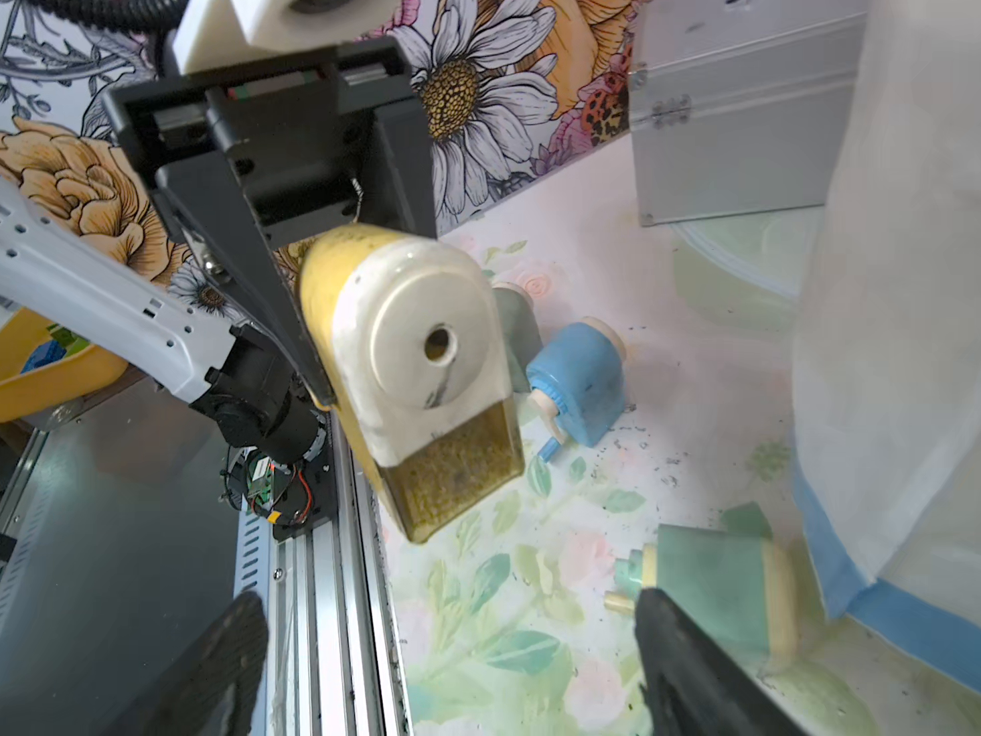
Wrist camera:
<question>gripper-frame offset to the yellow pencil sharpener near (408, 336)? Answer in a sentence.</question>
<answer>Move the gripper 1.1 centimetres to the left, 4.0 centimetres up and 4.2 centimetres forward.</answer>
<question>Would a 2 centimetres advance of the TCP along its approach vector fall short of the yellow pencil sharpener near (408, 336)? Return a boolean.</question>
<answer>True</answer>
